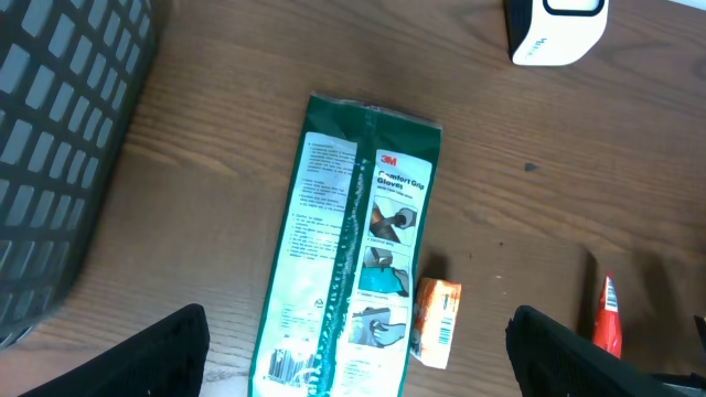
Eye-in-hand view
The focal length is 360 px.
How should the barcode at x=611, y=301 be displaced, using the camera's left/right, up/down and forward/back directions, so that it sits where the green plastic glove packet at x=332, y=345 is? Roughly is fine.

279 mm left, 23 mm down, 49 mm back.

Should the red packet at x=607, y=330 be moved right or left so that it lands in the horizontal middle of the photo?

Left.

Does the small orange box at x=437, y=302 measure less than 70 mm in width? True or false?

True.

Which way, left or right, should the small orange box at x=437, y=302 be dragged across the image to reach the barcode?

Right.

